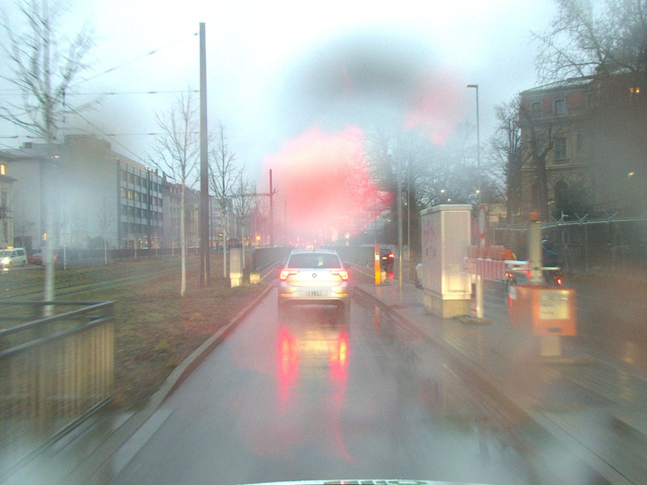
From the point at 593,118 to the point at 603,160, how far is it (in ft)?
0.90

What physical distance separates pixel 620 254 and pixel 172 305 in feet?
43.5

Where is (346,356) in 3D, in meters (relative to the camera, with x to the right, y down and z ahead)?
(0.51, 2.36, 14.19)

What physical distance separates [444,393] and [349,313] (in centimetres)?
281

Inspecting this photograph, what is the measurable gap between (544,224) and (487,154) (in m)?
2.91

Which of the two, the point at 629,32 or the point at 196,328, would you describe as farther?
the point at 196,328

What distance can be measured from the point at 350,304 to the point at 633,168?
10.4 meters

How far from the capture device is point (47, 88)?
30.2ft

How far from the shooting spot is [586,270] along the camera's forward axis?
429 centimetres

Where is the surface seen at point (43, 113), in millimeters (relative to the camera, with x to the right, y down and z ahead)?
(-4019, -1757, 9464)

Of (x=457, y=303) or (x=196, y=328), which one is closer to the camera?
(x=196, y=328)

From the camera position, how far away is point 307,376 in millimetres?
14147

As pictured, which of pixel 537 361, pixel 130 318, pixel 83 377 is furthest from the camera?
pixel 130 318

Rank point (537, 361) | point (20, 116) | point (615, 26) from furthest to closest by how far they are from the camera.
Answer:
point (20, 116) > point (537, 361) > point (615, 26)

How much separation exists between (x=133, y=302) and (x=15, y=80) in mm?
9785

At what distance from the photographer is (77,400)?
518 cm

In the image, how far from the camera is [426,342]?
10519 mm

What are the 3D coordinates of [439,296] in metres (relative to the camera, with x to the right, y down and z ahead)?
(2.42, 1.07, 13.54)

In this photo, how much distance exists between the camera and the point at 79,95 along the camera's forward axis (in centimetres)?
931

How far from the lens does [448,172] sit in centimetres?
1280

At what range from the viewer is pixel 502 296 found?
10102 mm

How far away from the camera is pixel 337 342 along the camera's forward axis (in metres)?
14.3

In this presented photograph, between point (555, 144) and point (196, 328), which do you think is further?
point (196, 328)
